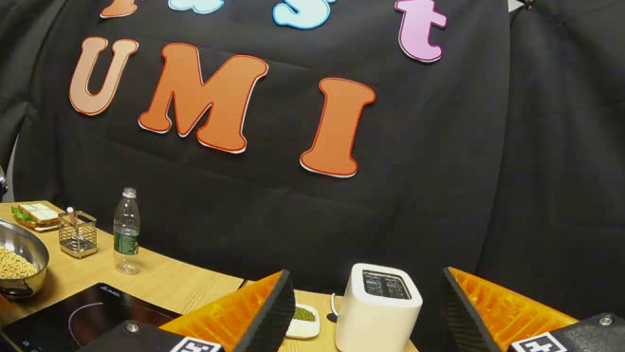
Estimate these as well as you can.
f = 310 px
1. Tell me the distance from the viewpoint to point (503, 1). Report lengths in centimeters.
It's 73.8 centimetres away.
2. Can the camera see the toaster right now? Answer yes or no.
Yes
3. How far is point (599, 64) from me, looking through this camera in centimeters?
About 47.3 centimetres from the camera.
